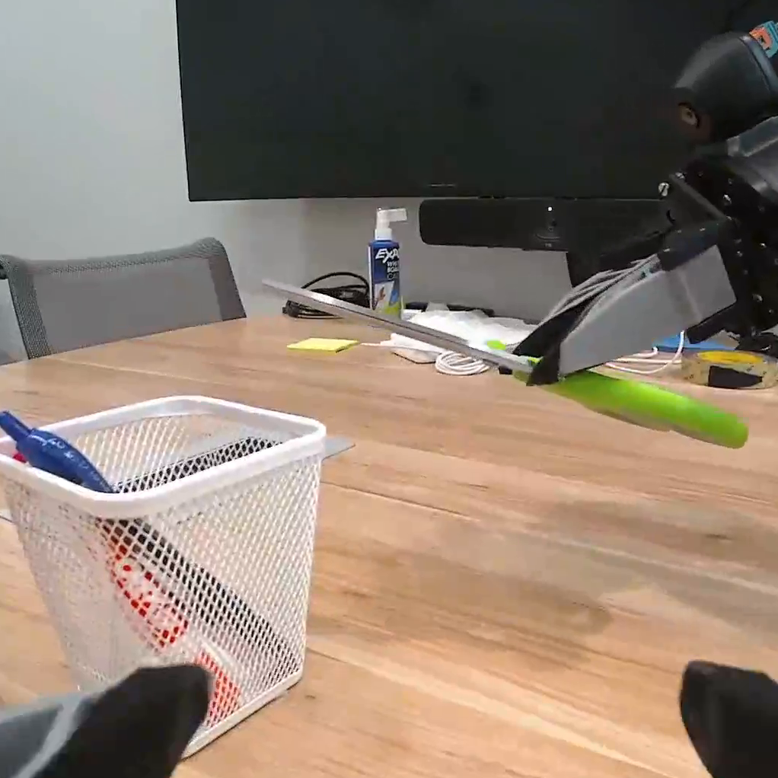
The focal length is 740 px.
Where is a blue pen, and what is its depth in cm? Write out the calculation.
Pixel: (47, 450)
Edge pixels: (2, 429), (110, 483)
Apparent span = √((110 − 2)² + (483 − 429)²) = 121 px
Actual span ≈ 3.8 cm
Distance from the camera = focal length × actual span / apparent span = 740 × 3.8 / 121 = 23.2 cm
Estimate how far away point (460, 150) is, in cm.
115.2
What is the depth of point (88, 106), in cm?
167.9
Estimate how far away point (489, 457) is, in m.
0.587
